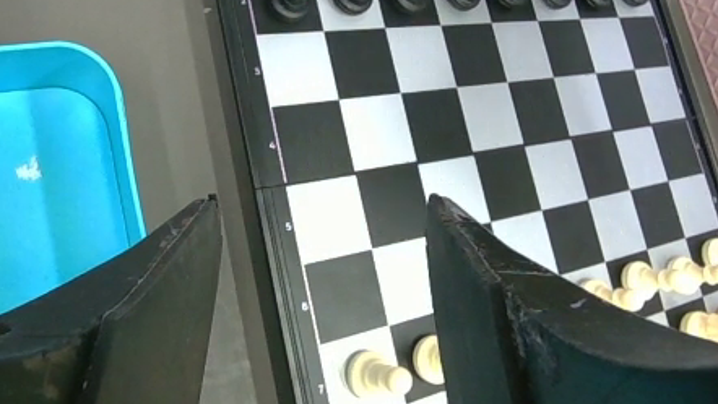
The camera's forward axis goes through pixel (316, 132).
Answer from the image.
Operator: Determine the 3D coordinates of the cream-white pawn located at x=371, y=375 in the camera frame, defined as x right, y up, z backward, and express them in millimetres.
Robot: [23, -102, -266]
